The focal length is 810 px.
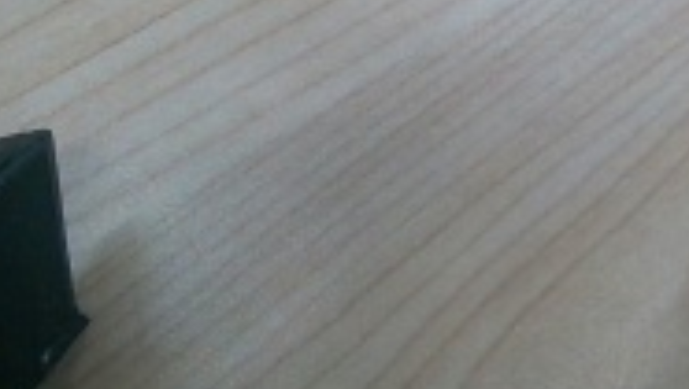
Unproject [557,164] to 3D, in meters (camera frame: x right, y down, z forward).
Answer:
(0.028, -0.004, 0.105)

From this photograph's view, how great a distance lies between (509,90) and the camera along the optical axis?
109 millimetres

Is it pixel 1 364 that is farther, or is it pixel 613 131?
pixel 613 131

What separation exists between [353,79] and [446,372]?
4.1 centimetres

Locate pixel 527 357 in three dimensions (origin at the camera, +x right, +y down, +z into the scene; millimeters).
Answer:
(22, 19, 97)

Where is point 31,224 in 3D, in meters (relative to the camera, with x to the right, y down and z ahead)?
(-0.031, 0.003, 0.080)

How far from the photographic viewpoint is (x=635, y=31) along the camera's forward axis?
0.367 ft

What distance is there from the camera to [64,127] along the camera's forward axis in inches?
4.33

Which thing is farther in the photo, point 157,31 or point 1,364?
point 157,31

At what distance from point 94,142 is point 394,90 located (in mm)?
41

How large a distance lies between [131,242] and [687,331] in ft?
0.23

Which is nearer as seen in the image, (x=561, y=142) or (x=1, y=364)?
(x=1, y=364)

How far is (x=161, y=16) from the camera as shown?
0.12 metres

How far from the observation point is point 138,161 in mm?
108

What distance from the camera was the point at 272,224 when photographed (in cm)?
10.4

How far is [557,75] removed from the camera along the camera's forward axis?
110 millimetres

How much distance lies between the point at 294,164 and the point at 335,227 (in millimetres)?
10

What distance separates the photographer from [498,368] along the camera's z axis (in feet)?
0.32

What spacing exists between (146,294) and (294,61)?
0.04 m

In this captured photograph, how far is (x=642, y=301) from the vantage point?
0.10 meters

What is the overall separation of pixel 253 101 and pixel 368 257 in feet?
0.09
